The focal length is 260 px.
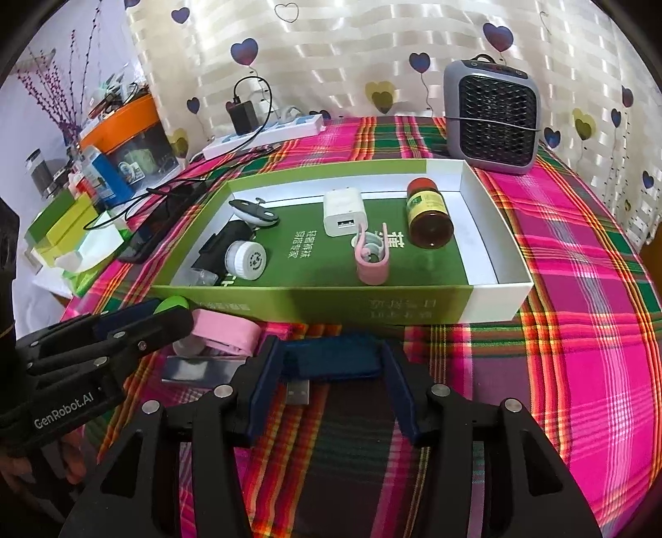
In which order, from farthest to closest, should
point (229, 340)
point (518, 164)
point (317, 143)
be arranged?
1. point (317, 143)
2. point (518, 164)
3. point (229, 340)

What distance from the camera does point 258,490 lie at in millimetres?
90

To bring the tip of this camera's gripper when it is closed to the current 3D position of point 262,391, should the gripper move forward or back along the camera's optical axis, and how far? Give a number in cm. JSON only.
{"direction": "back", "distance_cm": 4.9}

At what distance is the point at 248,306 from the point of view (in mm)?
145

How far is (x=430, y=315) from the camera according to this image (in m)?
0.127

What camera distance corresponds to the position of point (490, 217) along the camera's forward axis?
150mm

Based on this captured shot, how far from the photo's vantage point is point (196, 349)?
5.84 inches

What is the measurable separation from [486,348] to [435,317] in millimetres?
36

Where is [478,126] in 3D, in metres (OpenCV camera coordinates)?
(0.159, -0.161, 0.201)

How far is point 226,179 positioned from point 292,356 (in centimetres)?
31.5

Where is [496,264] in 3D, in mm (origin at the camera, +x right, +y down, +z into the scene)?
(112, -9, 145)

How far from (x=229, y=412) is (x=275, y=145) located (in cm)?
40.9

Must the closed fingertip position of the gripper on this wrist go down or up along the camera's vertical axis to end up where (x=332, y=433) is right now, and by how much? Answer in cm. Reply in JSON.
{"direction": "down", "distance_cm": 4.0}

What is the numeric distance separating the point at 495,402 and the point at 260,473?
0.406 ft

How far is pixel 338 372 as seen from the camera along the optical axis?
11.6 cm

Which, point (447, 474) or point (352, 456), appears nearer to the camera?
point (447, 474)

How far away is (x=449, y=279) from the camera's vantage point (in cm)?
15.2

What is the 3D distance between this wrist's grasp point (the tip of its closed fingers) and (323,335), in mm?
16

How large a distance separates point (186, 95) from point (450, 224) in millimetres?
619

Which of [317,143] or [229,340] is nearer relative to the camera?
[229,340]

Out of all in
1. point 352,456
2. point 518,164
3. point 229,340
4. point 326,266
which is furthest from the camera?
point 518,164

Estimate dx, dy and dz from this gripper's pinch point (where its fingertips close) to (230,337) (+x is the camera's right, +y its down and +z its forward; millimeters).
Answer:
(-56, -3, 3)

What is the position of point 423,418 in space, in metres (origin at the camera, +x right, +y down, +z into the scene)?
(0.029, 0.044, 0.066)

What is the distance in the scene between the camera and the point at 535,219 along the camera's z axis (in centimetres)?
17.4

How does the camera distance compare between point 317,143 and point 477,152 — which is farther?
point 317,143

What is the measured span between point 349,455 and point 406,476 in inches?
1.15

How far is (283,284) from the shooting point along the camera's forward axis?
17.4cm
